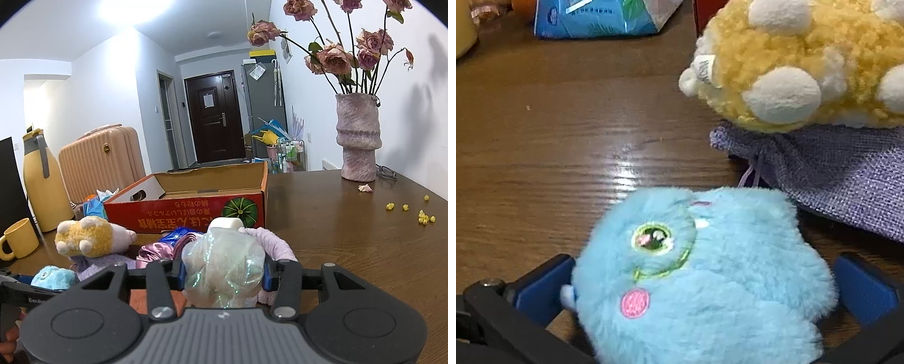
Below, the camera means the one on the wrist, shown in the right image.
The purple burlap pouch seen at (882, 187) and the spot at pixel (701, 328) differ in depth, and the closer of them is the spot at pixel (701, 328).
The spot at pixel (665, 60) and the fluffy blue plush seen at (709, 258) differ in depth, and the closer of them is the fluffy blue plush seen at (709, 258).
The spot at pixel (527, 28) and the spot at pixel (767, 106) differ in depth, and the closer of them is the spot at pixel (767, 106).
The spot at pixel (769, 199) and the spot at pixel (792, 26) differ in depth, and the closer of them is the spot at pixel (792, 26).
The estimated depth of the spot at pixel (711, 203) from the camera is 13.8 cm.
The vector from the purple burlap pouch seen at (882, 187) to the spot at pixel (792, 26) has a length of 7.1 cm.
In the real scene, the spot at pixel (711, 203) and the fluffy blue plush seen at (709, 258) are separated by 2.3 cm, point to point.
